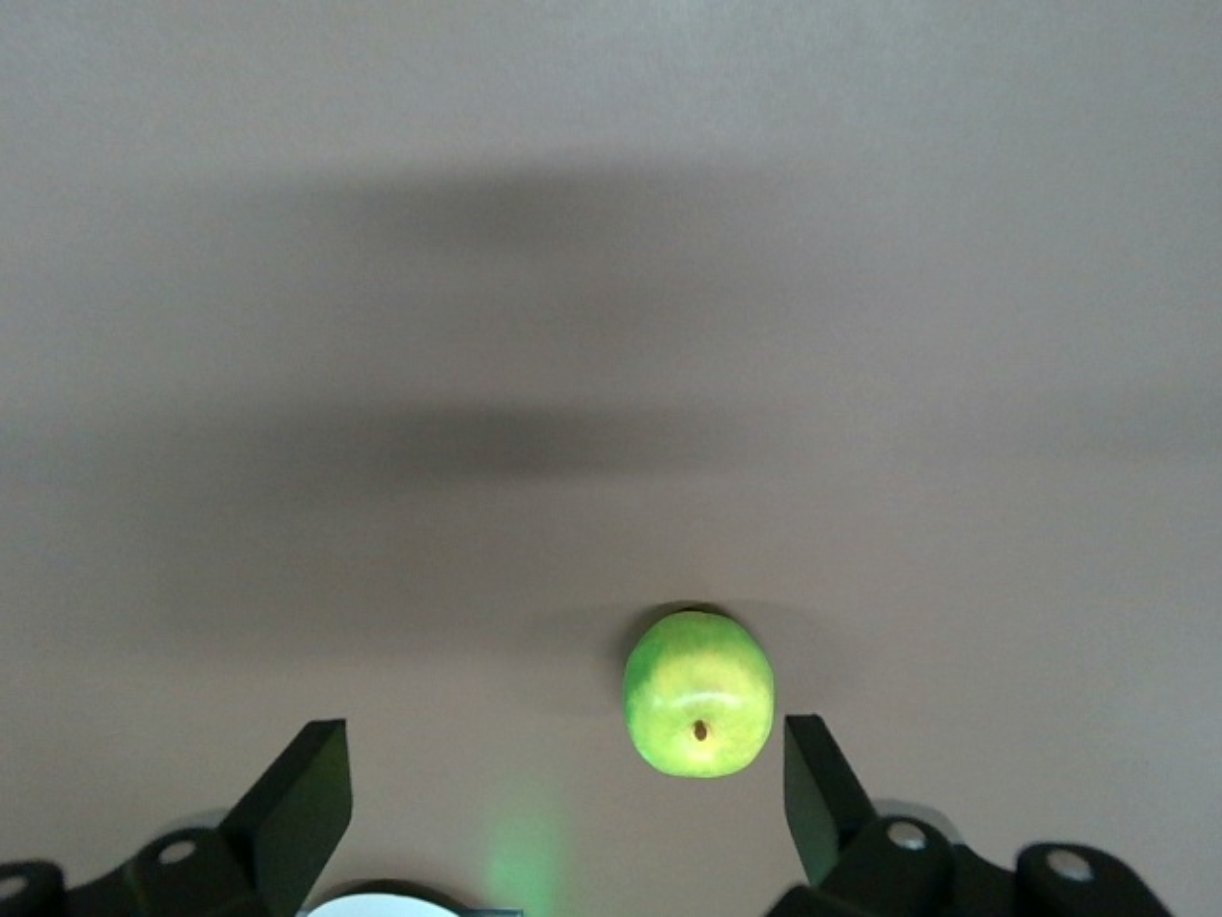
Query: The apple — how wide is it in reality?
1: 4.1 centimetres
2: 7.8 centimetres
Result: 2
